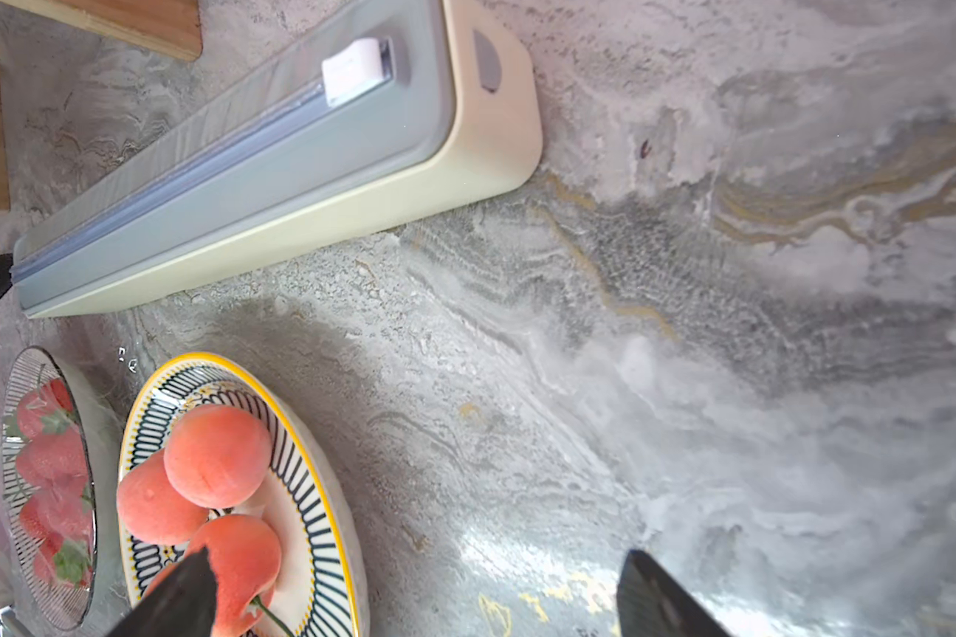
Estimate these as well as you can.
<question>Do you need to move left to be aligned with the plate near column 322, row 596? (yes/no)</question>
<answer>yes</answer>
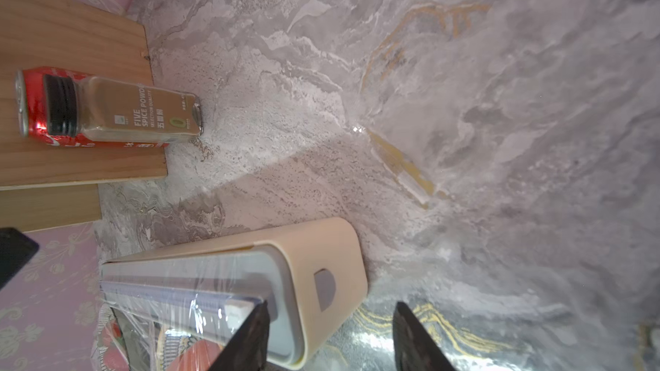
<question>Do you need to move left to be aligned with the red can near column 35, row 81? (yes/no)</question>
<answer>yes</answer>
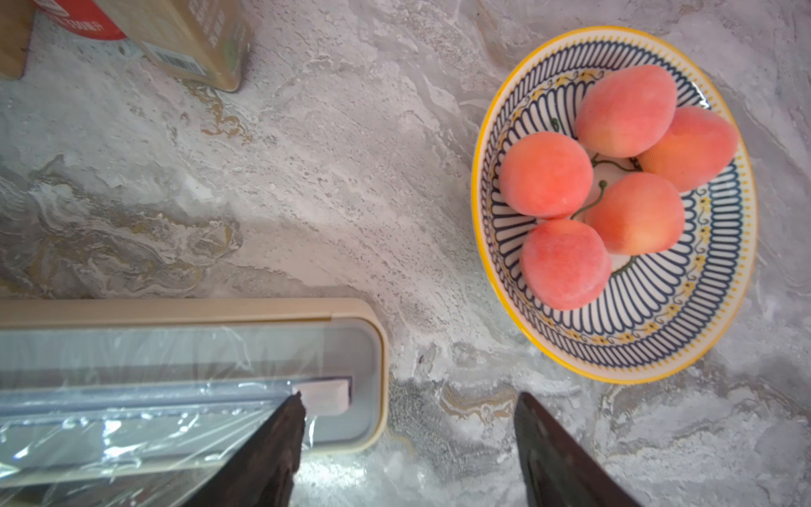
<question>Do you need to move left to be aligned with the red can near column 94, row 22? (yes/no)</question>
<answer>yes</answer>
